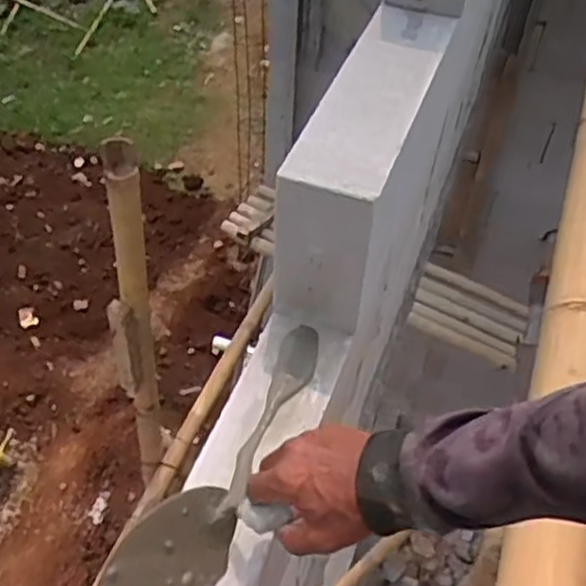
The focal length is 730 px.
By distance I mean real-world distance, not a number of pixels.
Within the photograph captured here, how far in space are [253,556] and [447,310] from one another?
227.3 cm

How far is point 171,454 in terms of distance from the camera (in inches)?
98.40

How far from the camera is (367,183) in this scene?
67.0cm

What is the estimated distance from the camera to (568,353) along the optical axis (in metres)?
0.844

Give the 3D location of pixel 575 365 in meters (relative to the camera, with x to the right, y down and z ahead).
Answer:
(0.312, 0.080, 0.837)

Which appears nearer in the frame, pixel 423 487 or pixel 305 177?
pixel 423 487

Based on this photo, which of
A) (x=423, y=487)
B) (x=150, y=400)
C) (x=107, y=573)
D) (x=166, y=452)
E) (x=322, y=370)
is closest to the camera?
(x=423, y=487)

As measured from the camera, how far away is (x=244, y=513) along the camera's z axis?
23.38 inches

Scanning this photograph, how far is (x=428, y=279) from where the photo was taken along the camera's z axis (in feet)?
9.386

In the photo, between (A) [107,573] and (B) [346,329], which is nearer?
(A) [107,573]

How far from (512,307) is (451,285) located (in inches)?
9.40

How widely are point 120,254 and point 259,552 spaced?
127.4 cm

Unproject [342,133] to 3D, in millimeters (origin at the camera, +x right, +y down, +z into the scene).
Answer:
(49, -159, 727)

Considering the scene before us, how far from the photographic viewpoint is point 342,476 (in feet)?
1.796

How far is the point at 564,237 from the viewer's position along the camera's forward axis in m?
1.062

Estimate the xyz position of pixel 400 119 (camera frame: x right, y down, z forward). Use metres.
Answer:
(0.108, -0.176, 0.743)

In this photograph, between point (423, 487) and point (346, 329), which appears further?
point (346, 329)

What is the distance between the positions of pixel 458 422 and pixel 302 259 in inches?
11.17

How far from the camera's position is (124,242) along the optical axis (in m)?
1.775

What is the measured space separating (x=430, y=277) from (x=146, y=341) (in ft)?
4.146

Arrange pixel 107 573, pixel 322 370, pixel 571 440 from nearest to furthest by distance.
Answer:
pixel 571 440, pixel 107 573, pixel 322 370

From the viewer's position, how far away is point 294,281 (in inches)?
30.53

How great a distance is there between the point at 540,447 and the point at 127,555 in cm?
31.9
